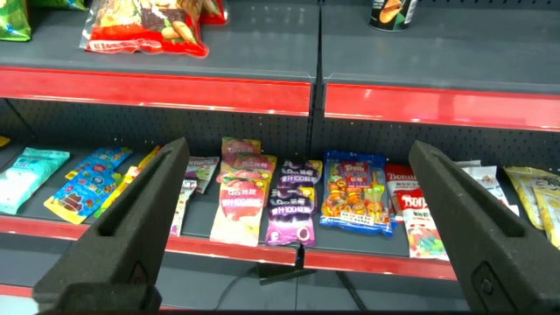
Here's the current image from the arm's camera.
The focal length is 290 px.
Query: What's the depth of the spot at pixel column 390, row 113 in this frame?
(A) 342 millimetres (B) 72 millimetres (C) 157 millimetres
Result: A
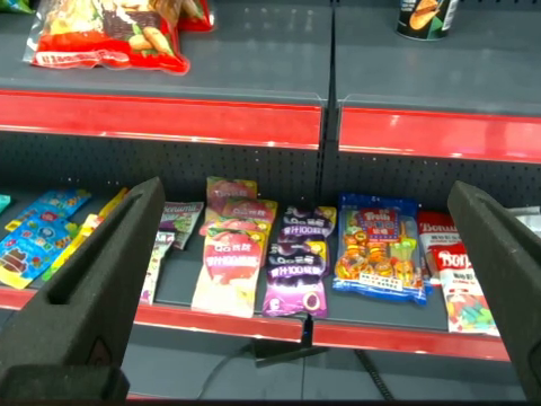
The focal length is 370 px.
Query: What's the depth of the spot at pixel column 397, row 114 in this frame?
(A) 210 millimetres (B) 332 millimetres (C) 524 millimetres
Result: B
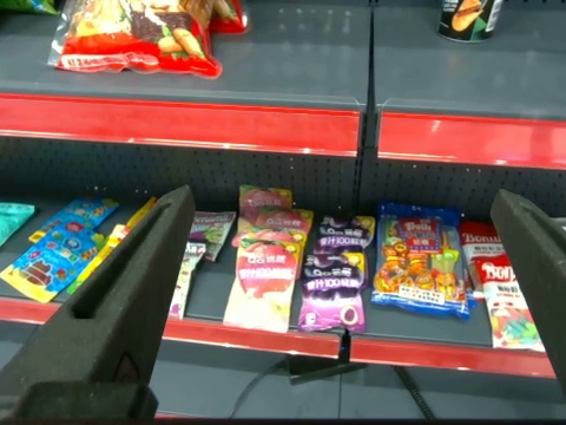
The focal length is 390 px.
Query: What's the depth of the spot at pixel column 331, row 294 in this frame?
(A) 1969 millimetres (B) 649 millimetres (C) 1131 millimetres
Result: B
